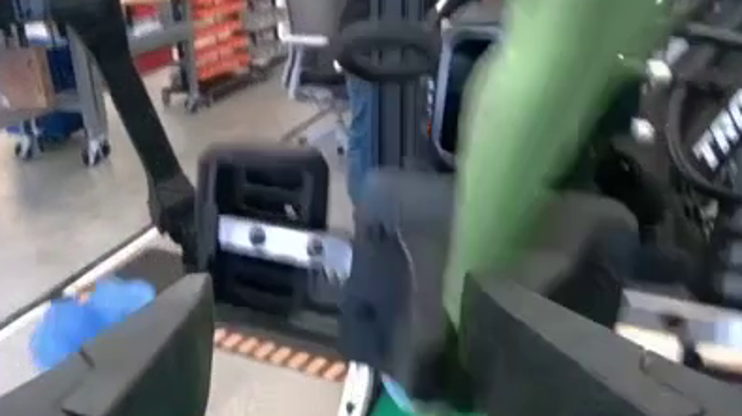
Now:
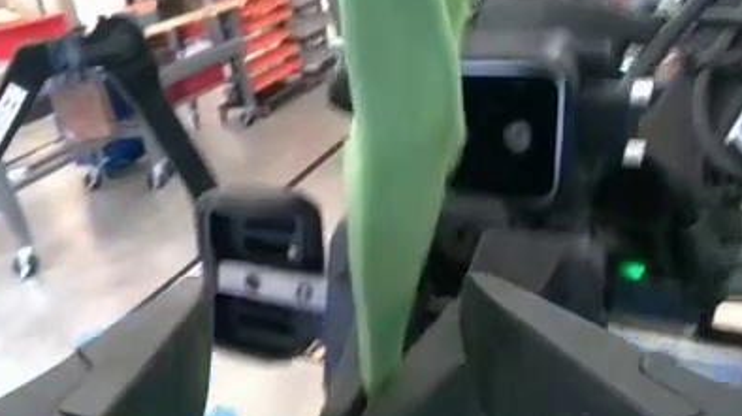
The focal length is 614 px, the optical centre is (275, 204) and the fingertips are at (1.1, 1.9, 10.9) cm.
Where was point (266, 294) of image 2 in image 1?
[271, 251]
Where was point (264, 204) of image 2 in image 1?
[284, 154]
